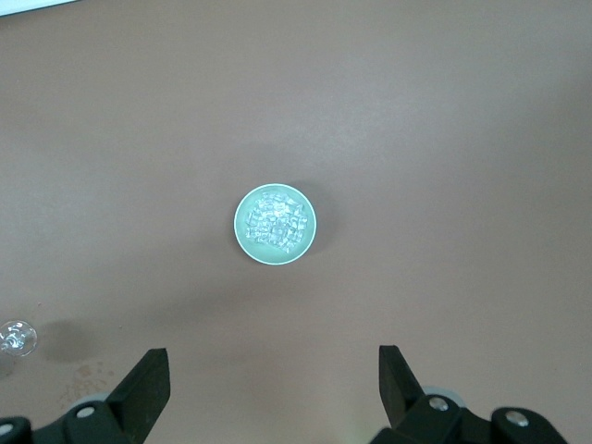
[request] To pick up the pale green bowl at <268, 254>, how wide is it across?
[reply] Probably around 135 mm.
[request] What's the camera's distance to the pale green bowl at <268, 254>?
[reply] 612 mm, roughly.
